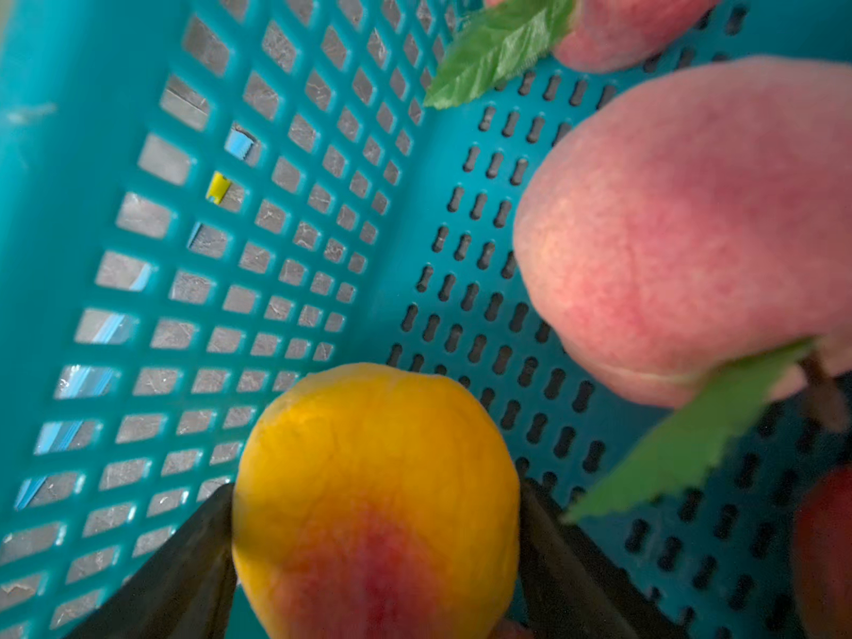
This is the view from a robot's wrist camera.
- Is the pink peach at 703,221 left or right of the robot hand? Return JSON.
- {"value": "right"}
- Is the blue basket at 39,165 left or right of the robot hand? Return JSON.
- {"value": "left"}
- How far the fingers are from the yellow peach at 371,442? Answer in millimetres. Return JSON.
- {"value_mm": 30}
